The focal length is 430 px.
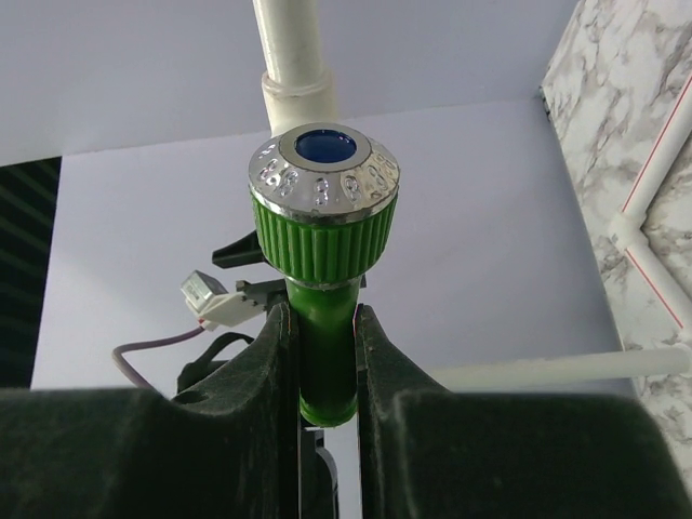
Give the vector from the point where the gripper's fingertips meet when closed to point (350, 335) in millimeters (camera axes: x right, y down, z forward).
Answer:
(6, 3, -18)

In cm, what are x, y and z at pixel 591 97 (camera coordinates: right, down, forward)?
(34.8, -23.6, 60.2)

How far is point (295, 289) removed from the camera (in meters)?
0.123

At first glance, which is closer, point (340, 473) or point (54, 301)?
point (340, 473)

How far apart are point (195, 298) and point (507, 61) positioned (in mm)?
658

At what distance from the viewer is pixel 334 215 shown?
98 millimetres

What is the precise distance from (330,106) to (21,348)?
2855 millimetres

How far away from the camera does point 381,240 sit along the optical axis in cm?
11.1

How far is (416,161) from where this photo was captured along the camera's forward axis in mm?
779

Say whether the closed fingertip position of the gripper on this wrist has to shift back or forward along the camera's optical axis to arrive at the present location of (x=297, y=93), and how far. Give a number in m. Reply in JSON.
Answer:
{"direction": "forward", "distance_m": 0.023}

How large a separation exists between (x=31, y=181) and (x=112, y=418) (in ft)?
9.601

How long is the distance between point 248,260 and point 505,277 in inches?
18.91

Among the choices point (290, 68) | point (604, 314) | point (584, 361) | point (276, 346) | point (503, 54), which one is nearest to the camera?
point (276, 346)

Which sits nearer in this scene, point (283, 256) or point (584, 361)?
point (283, 256)

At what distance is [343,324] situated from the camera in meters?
0.127

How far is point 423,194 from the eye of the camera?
0.755m

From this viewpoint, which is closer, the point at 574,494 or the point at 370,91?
the point at 574,494

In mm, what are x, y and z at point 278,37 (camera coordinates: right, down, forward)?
(-27, -84, 157)

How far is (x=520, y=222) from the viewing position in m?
0.726

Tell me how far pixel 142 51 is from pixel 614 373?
73.5 centimetres

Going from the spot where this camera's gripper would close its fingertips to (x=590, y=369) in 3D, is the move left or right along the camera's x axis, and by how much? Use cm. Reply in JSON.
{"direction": "right", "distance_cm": 23.5}

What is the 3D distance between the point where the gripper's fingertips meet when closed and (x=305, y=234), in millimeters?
54

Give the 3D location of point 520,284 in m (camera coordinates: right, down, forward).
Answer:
(0.279, 0.036, 0.688)

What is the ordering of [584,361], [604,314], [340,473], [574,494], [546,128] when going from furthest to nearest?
[546,128]
[604,314]
[340,473]
[584,361]
[574,494]

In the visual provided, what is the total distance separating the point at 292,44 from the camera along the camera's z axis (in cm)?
15.9

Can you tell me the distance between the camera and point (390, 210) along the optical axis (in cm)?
10.7

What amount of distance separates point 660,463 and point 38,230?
2.950 m
